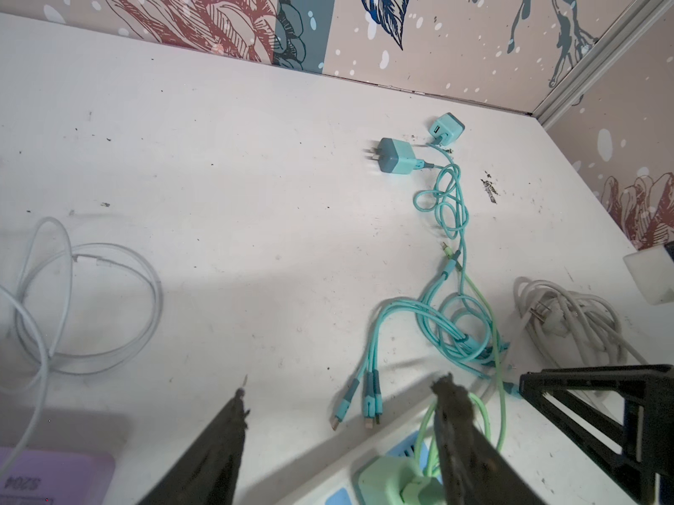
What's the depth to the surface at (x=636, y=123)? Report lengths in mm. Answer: Depth: 547 millimetres.
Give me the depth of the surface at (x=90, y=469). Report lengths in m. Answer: Roughly 0.154 metres.
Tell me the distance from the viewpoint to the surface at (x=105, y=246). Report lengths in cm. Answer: 23.7 centimetres.
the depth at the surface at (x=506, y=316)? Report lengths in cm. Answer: About 33.6 centimetres from the camera.
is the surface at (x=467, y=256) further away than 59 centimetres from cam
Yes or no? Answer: no
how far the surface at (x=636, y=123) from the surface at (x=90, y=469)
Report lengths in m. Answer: Roughly 0.887 metres in a straight line.
